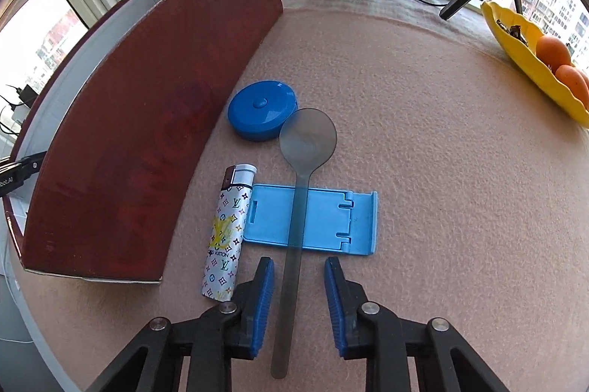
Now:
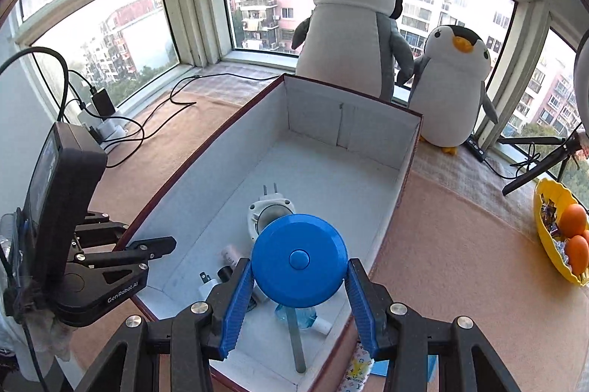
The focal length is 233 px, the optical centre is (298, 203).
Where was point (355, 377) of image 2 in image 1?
[217, 248]
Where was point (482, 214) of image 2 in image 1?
[411, 29]
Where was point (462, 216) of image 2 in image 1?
[377, 30]
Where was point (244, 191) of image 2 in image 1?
hidden
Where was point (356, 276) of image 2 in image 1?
on the gripper
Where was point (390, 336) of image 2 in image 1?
on the gripper
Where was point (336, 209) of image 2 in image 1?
hidden
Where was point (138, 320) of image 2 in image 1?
on the gripper
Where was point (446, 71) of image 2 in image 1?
out of view
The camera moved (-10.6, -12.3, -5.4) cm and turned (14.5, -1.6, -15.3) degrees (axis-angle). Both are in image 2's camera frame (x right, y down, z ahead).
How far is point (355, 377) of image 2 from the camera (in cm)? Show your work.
In image 1: (217, 248)
Lens distortion: too large to triangulate
Estimated depth ~ 17.2 cm
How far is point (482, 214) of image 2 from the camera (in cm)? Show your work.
In image 1: (411, 29)
Lens distortion: too large to triangulate
Estimated depth ~ 27.3 cm
